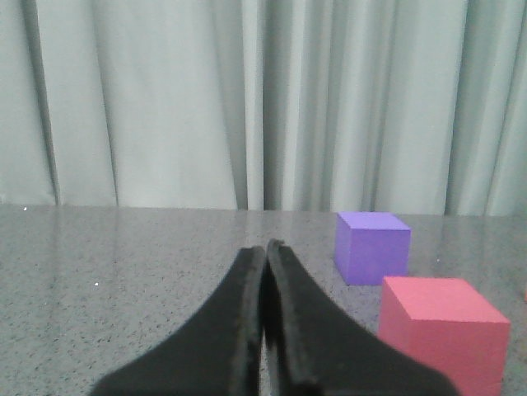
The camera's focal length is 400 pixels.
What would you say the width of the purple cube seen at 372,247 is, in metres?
0.080 metres

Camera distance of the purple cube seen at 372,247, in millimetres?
408 millimetres

